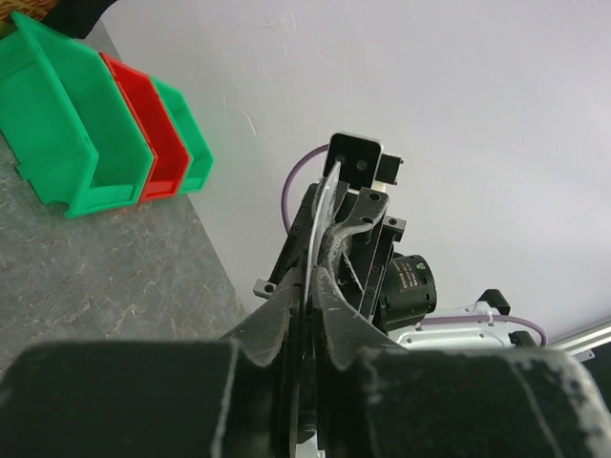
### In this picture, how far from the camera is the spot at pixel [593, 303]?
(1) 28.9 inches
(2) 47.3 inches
1

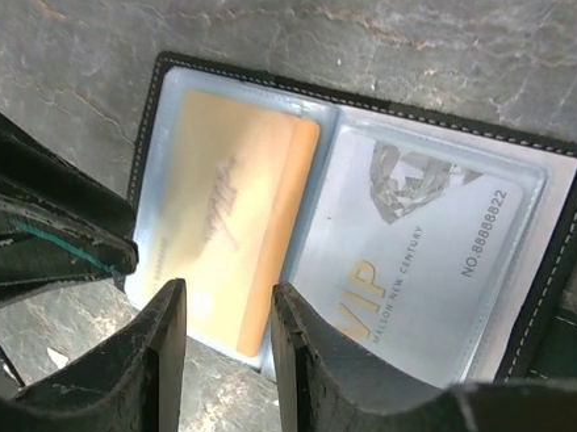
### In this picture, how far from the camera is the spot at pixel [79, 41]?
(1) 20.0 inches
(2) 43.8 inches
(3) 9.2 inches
3

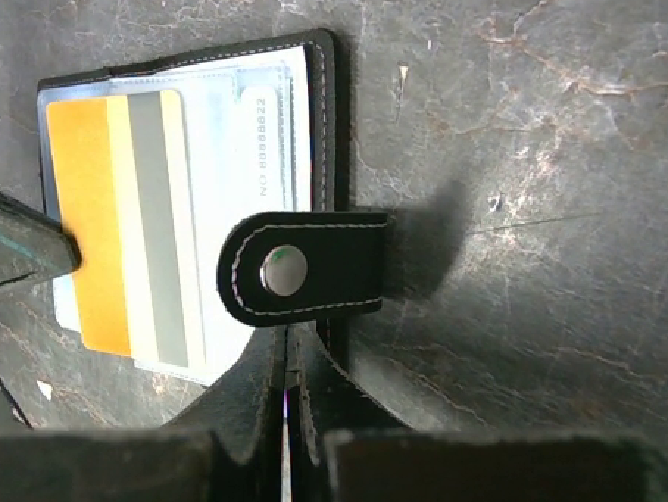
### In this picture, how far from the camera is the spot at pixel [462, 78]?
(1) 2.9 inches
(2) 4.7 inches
2

